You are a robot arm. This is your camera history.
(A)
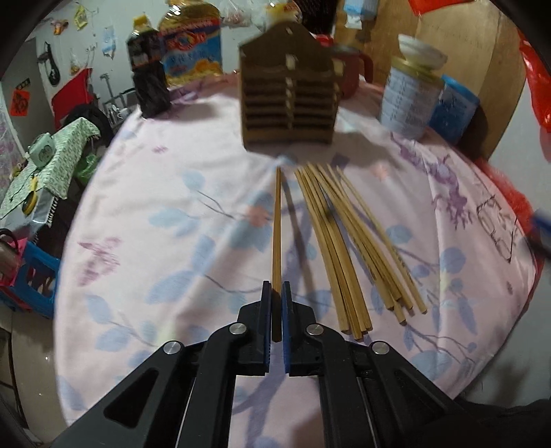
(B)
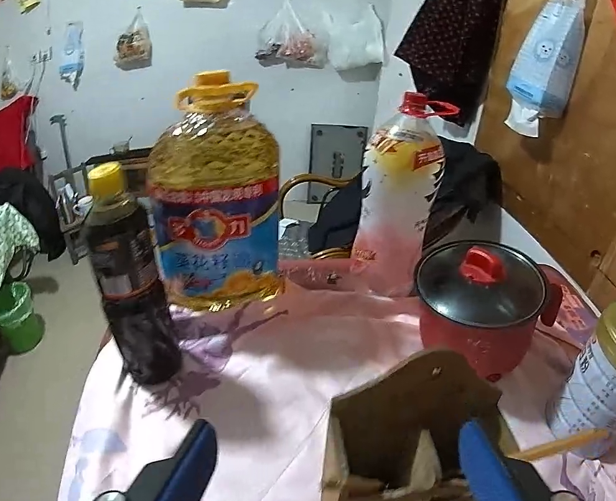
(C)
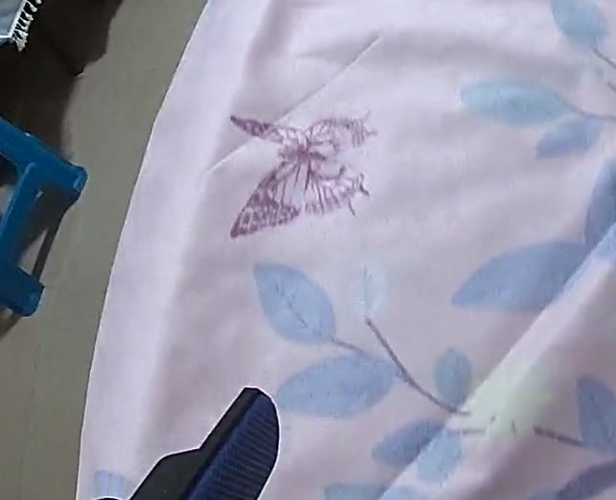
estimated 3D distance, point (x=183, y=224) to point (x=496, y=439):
6 inches
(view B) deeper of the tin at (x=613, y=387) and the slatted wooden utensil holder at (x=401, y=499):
the tin
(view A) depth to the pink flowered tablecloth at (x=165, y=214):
9 inches
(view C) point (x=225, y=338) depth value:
9 inches
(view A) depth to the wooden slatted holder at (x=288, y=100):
10 inches
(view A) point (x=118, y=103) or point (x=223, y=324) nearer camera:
point (x=223, y=324)
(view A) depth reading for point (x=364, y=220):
9 inches
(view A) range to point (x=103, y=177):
10 inches
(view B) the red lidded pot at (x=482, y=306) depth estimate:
15 inches
